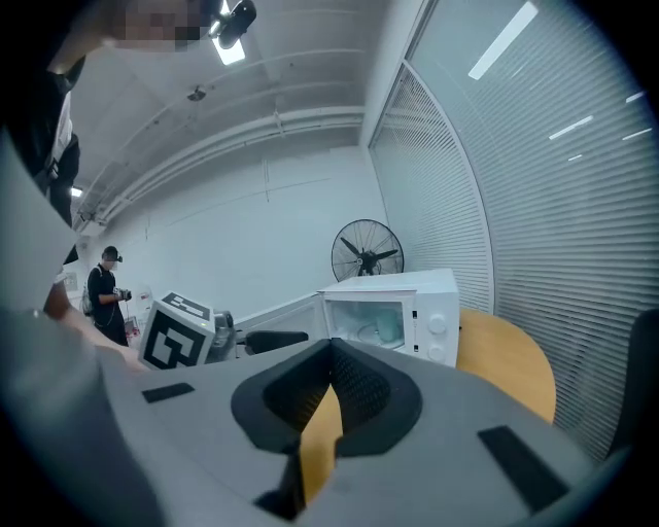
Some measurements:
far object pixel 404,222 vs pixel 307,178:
pixel 307,178
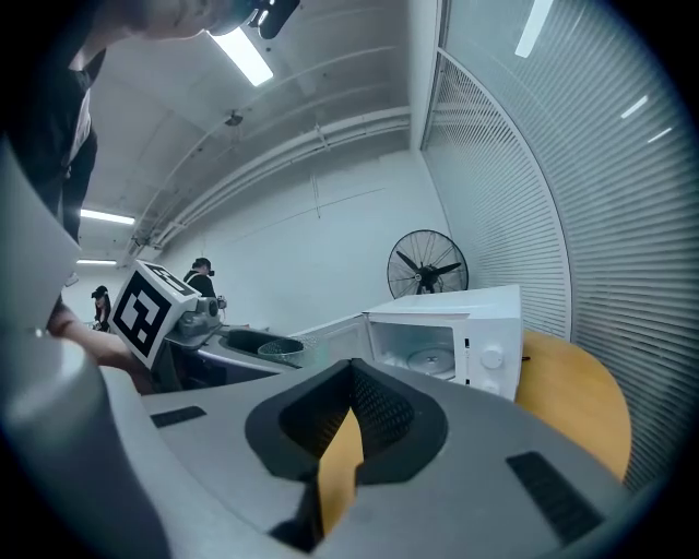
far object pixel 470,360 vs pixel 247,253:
pixel 247,253
